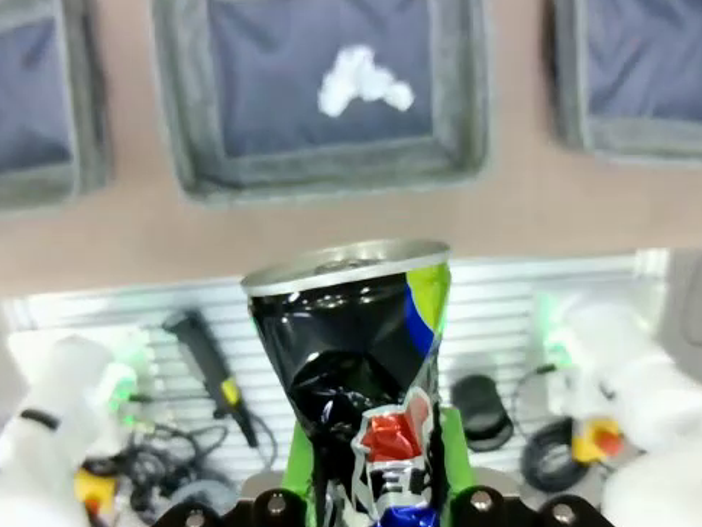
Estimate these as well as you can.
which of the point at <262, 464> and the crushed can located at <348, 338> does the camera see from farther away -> The point at <262, 464>.
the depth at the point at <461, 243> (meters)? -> About 0.570 m.
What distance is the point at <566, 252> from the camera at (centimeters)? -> About 58.0 cm.
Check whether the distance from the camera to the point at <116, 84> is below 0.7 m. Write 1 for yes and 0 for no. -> 1
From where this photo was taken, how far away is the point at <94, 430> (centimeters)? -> About 67.8 cm.
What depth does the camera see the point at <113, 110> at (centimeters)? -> About 49.3 cm.
